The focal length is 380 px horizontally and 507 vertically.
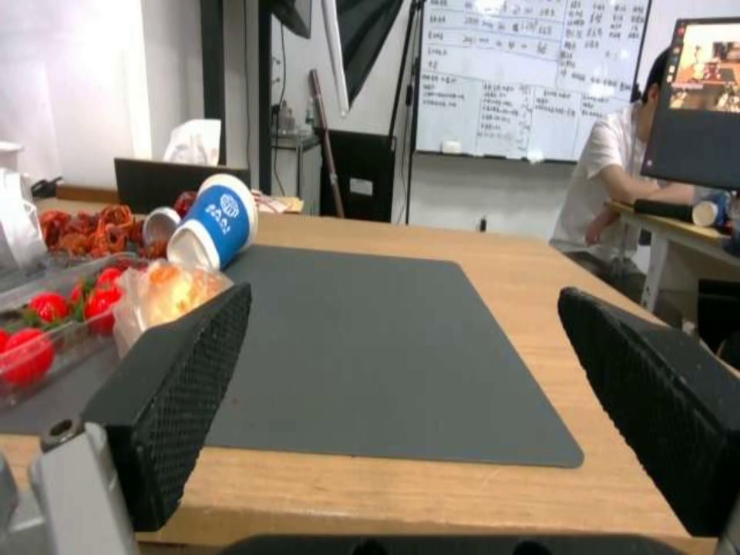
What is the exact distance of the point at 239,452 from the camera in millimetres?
230

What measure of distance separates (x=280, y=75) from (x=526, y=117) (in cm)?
162.5

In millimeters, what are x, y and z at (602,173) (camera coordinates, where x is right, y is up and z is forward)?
(908, 309, 1463)

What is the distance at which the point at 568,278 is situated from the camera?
58.4 centimetres

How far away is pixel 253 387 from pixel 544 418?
0.220 meters

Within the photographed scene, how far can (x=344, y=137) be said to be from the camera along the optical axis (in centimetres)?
268.6

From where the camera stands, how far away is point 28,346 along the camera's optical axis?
25.5 cm

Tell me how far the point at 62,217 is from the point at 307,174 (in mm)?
1887

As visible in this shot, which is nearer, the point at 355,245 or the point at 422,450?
the point at 422,450

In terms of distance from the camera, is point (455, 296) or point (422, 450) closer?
point (422, 450)

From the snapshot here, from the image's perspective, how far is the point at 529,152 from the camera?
252.8 cm

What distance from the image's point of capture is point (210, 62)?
863mm

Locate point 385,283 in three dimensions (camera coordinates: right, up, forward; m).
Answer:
(0.018, -0.005, 0.500)

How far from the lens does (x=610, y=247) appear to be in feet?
5.453

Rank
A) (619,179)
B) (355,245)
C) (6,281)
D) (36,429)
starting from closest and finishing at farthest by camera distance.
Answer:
(36,429) < (6,281) < (355,245) < (619,179)

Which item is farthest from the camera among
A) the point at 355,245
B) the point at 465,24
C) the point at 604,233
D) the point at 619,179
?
the point at 465,24

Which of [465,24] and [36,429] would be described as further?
[465,24]

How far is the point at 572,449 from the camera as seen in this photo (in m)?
0.255

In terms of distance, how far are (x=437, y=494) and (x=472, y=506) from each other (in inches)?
0.79

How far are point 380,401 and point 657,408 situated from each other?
0.214m

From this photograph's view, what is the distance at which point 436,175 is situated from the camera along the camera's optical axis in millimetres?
2821

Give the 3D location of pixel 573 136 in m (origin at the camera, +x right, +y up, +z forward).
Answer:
(1.356, 0.715, 2.505)

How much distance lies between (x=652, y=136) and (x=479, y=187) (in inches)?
68.23
